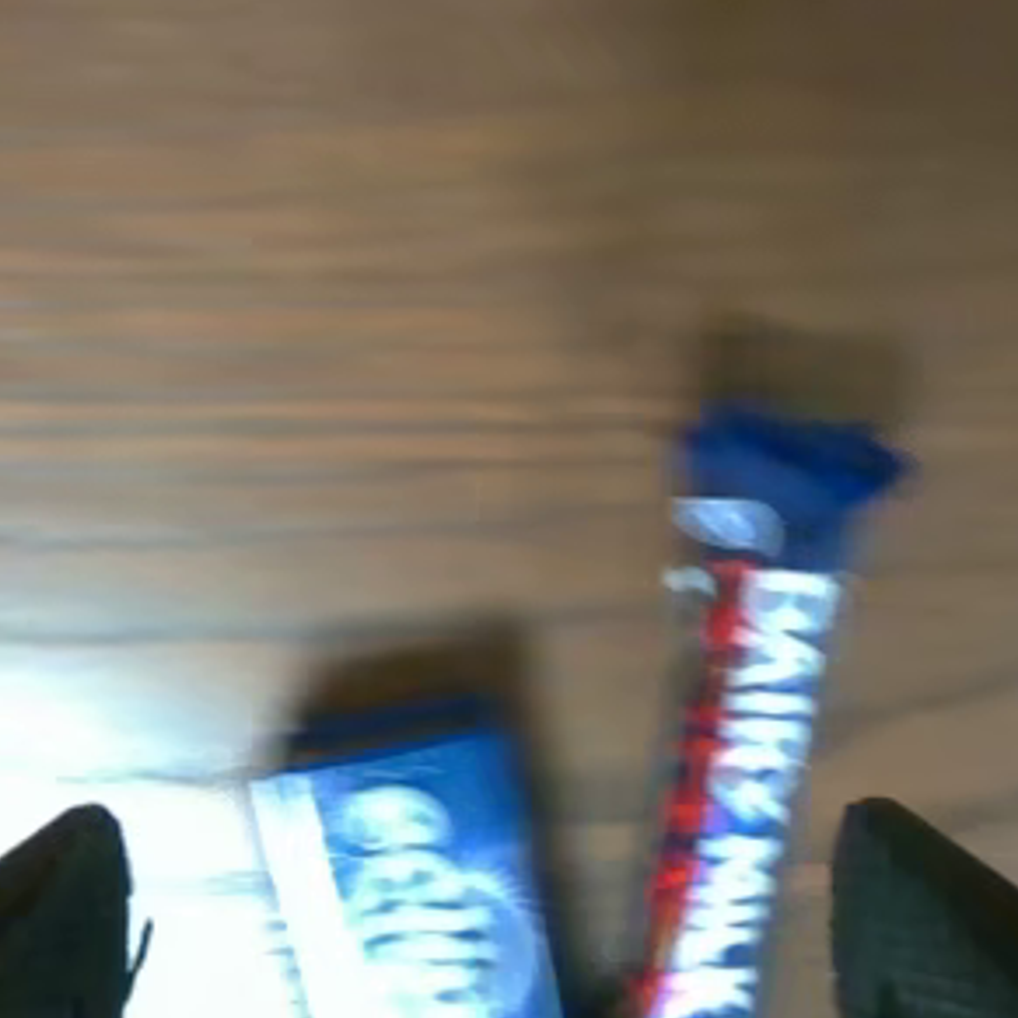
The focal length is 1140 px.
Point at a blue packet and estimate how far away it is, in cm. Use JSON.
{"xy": [393, 820], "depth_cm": 17.6}
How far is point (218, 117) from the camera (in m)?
0.18
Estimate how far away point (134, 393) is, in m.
0.19
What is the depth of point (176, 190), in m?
0.18
